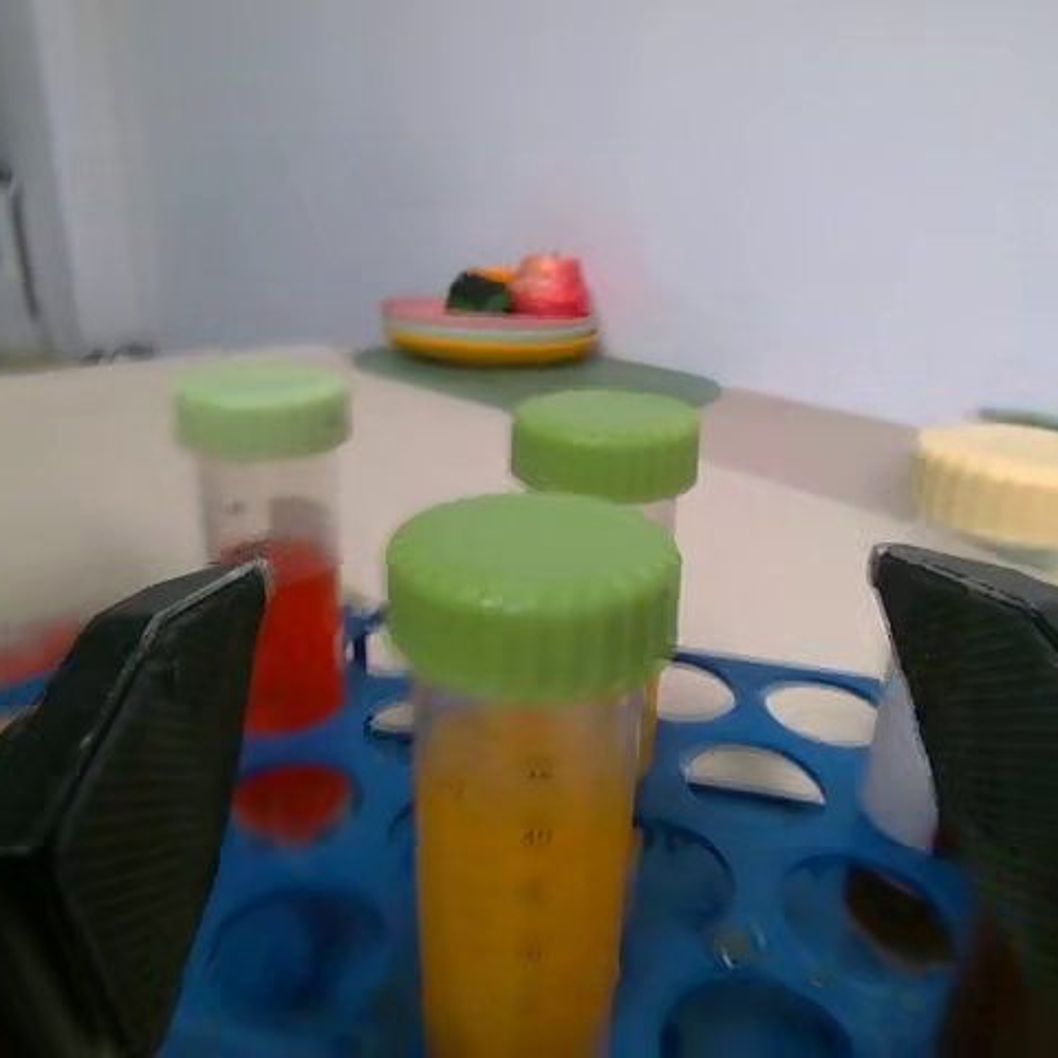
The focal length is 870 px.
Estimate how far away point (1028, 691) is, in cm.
7.2
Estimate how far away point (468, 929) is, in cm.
11.3
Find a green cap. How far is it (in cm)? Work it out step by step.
Location: (530, 596)
Endpoints: (389, 599), (677, 599)
Apparent span = 677 - 389 = 288 px
Actual span ≈ 3.3 cm
Depth = focal length * actual span / apparent span = 870 * 3.3 / 288 = 10.0 cm
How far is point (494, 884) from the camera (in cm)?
10.9
